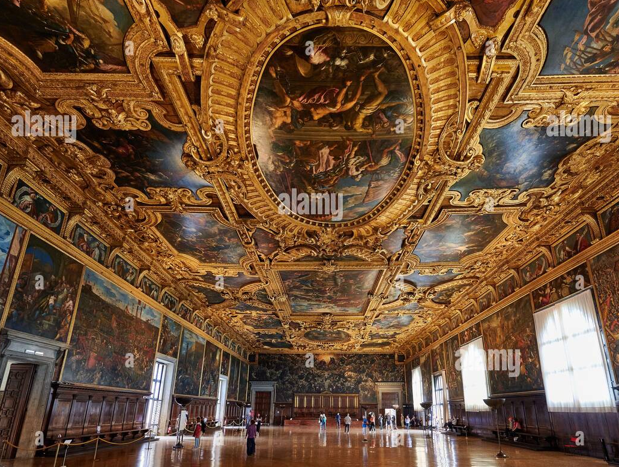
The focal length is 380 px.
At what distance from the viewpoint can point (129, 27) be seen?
6.53 metres

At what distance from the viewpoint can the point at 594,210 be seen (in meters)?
11.7

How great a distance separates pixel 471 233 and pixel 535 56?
24.9 ft

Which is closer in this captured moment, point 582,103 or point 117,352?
point 582,103

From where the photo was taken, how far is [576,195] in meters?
11.4

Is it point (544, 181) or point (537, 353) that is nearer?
point (544, 181)

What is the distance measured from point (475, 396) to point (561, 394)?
333 inches

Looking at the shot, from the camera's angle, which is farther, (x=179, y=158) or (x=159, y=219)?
(x=159, y=219)

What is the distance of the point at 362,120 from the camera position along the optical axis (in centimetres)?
850

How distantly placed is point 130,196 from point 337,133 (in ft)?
22.2

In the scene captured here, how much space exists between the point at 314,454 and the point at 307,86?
11206 mm

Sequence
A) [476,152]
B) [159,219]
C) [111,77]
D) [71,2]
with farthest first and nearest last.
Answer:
1. [159,219]
2. [476,152]
3. [111,77]
4. [71,2]

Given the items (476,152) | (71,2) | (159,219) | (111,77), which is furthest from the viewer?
(159,219)

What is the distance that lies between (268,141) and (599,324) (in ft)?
36.5

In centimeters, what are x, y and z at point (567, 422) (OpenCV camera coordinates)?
(885, 651, 1300)

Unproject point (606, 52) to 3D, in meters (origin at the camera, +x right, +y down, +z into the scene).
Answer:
(5.53, -3.37, 7.04)

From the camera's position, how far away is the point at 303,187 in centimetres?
1080

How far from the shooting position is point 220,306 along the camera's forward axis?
891 inches

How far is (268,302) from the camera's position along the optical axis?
21.9m

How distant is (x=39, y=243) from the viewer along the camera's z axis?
1032 cm

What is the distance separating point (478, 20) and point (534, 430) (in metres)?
15.3

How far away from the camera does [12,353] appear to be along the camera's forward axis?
30.5ft

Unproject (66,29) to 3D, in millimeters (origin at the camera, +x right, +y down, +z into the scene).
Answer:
(-4227, -3554, 6584)
